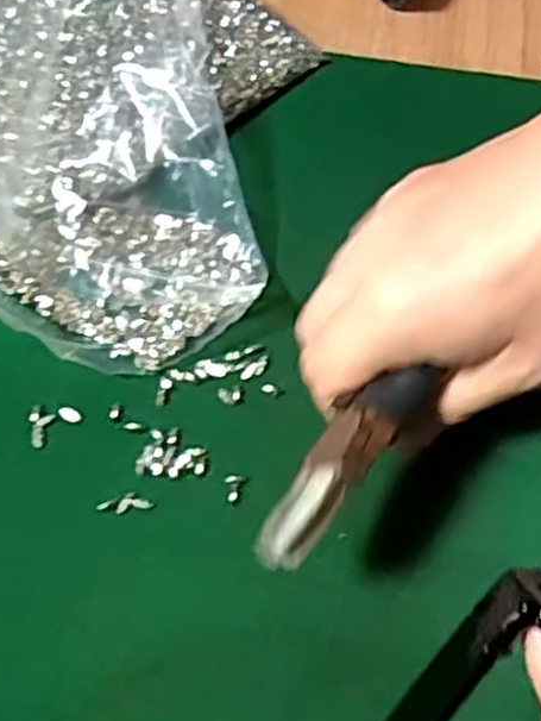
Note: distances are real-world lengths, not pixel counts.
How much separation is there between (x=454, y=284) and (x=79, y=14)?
177 mm

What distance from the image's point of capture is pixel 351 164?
12.44 inches

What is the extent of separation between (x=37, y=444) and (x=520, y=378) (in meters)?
0.15

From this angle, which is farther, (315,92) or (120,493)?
(315,92)

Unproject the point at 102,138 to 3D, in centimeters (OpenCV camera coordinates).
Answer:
(-5.9, -7.8, 30.1)

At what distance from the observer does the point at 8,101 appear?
304mm

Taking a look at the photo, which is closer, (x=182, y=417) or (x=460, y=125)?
(x=182, y=417)

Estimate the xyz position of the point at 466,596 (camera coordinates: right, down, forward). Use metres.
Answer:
(0.059, 0.070, 0.267)

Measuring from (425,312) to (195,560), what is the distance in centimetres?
11.0

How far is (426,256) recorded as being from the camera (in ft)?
0.71

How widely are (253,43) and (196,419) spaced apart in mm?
140

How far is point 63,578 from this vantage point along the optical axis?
271mm

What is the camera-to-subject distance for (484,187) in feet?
0.73

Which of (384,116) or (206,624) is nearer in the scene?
(206,624)

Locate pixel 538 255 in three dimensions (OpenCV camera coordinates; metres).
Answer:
(0.064, -0.025, 0.208)

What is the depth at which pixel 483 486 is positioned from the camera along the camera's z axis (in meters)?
0.28

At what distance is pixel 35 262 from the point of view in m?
0.30

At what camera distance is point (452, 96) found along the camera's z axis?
1.064ft

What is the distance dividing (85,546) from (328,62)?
0.20m

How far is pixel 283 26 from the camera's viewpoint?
322 mm
